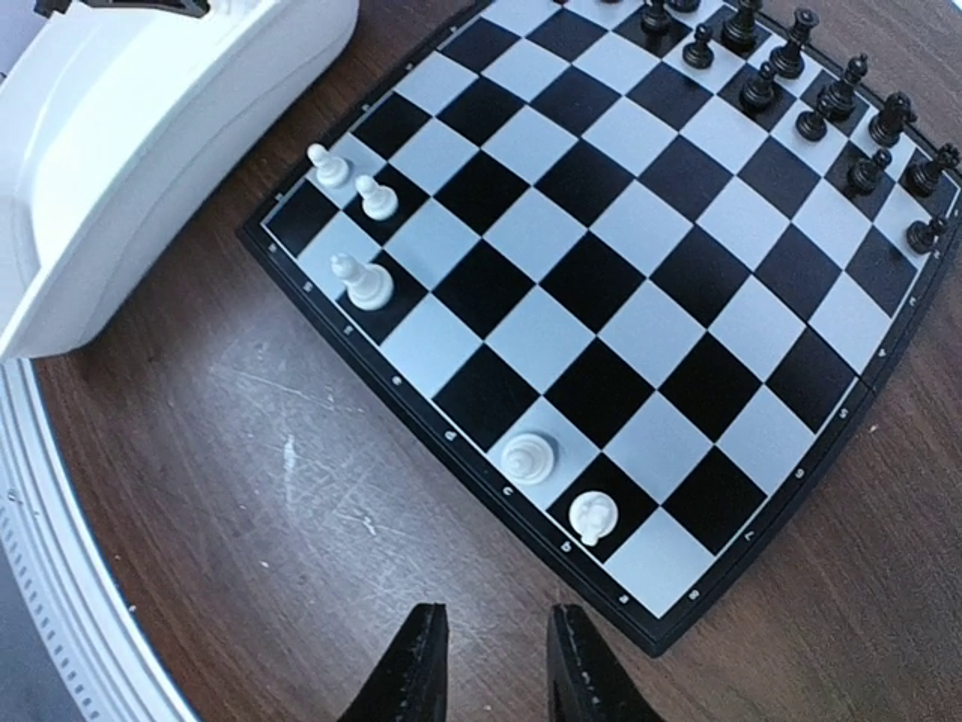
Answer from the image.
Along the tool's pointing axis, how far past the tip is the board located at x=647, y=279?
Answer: Only counting the approach direction, the board located at x=647, y=279 is forward of the fingertip plane by 0.129 meters.
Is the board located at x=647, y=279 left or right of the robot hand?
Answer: Horizontally, the board located at x=647, y=279 is offset from the gripper to the right.
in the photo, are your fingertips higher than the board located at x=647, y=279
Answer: No.
